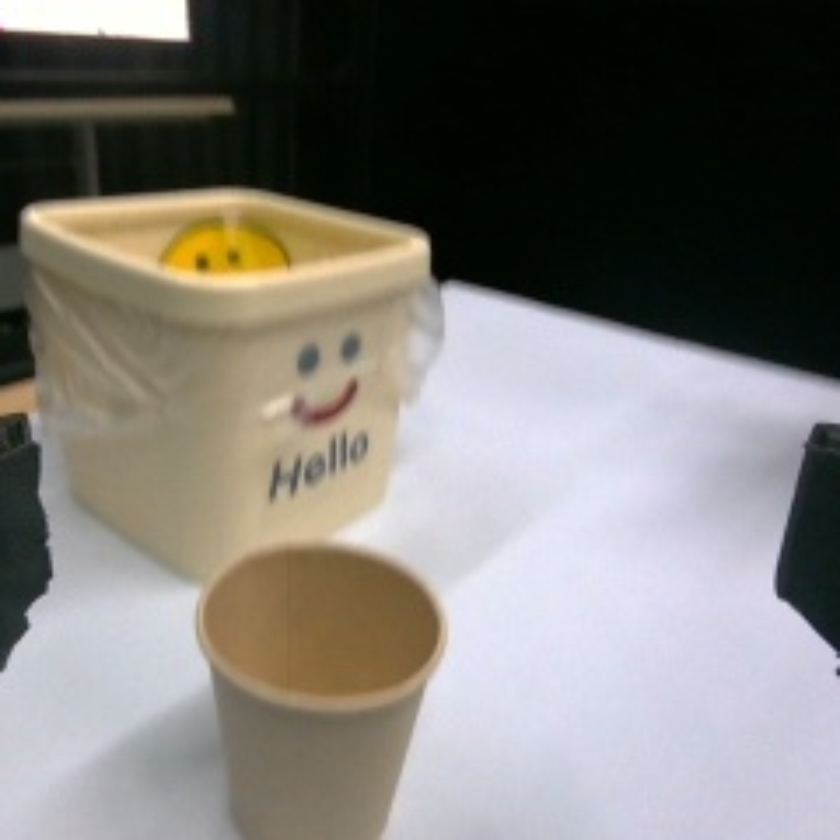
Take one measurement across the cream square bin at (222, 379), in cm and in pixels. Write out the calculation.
True size ≈ 18.6 cm
Edge pixels: (39, 396), (405, 365)
Size in pixels = √((405 - 39)² + (396 - 365)²) = 367 px
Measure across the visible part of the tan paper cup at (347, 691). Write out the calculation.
True size ≈ 5.5 cm
Edge pixels: (215, 691), (421, 691)
Size in pixels = 421 - 215 = 206 px
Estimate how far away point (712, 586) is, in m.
0.38
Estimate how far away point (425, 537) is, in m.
0.41
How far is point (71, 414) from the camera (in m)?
0.37
